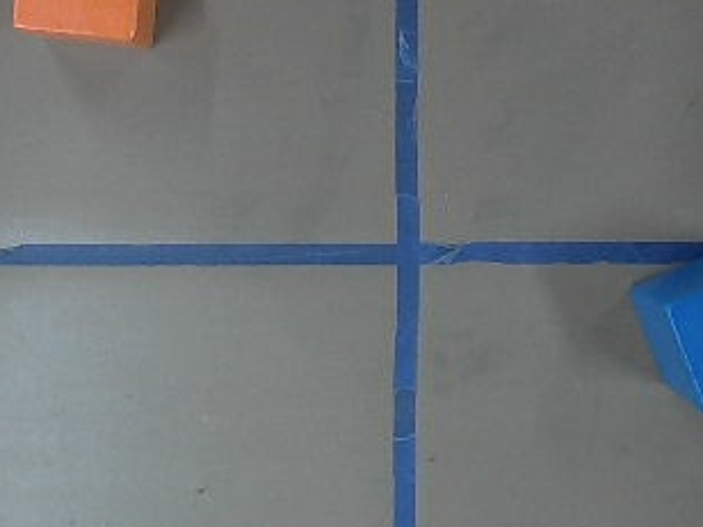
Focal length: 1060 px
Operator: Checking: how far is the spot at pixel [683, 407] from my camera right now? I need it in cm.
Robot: 48.6
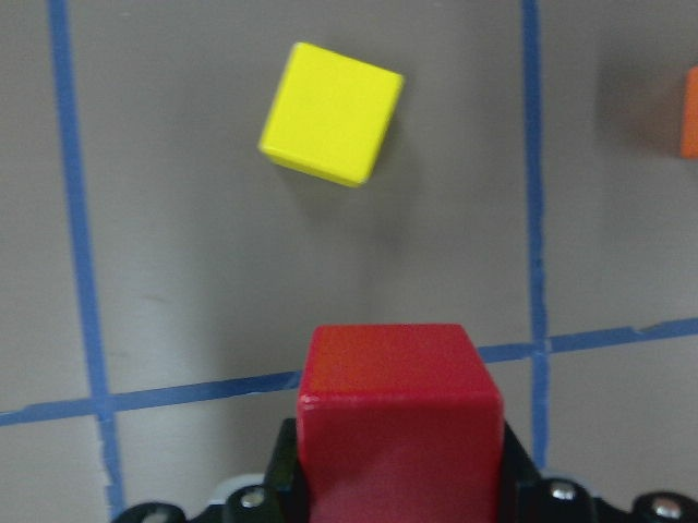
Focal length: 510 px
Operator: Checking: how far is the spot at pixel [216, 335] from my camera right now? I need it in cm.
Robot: 27.5
